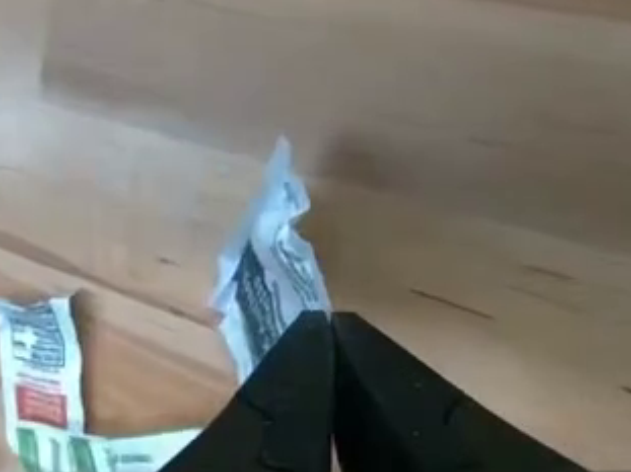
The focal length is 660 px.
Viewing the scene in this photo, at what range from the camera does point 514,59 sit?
13.6 cm

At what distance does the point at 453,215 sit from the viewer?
5.69 inches

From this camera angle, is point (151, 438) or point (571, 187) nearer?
point (571, 187)

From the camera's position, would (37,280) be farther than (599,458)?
Yes

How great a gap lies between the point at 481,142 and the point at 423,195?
1.7cm

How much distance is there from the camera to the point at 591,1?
130 mm

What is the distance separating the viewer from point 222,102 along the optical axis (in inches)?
6.31

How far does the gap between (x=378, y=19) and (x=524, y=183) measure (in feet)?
0.156

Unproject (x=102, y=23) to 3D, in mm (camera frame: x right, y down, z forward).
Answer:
(-57, -57, 170)

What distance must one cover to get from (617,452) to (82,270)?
5.50 inches

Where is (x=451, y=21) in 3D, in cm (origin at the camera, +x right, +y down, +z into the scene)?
(2.9, -4.6, 13.9)

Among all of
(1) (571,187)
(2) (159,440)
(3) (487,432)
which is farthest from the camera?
(2) (159,440)

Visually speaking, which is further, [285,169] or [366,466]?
[285,169]

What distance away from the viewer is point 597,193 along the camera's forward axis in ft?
0.440

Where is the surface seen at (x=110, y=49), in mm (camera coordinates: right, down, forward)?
(-55, -50, 170)

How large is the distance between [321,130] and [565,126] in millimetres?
52

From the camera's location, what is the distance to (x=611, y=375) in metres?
0.137

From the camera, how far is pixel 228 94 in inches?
6.29

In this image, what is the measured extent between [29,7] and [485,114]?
0.421 ft

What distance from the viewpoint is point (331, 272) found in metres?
0.156

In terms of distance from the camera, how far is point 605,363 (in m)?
0.138

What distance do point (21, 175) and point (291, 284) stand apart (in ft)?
0.309

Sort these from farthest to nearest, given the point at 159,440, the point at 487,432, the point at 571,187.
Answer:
the point at 159,440
the point at 571,187
the point at 487,432
